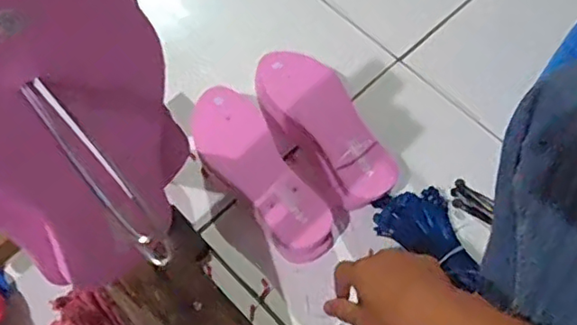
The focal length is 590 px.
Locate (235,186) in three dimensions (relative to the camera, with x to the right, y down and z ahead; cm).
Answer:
(-6.5, 2.9, 71.9)

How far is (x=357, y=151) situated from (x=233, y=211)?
176 millimetres

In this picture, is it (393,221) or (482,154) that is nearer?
(393,221)

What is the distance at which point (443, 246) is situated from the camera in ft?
2.359

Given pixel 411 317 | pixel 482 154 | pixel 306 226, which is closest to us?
pixel 411 317

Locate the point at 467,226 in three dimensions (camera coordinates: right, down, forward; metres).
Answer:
(0.232, 0.082, 0.758)

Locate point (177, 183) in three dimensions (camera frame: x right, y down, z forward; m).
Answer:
(-0.145, 0.028, 0.765)

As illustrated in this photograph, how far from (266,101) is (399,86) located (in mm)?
208

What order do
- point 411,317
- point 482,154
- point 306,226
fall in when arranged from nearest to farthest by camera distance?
1. point 411,317
2. point 306,226
3. point 482,154

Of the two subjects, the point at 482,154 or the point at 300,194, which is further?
the point at 482,154

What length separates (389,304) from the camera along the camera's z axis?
476mm

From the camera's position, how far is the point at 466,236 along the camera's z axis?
29.77 inches

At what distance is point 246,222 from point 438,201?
24.3 cm

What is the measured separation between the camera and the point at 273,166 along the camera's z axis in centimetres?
72.1

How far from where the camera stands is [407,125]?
2.851ft

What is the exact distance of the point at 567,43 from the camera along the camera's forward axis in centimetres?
64.2

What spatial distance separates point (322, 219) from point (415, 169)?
8.39 inches

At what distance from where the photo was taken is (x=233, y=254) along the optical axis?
0.738 m

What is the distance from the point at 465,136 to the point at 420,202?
0.524 ft

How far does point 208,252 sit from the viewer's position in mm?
734

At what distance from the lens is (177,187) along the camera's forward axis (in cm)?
76.4

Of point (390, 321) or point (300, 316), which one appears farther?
point (300, 316)

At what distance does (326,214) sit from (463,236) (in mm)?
186
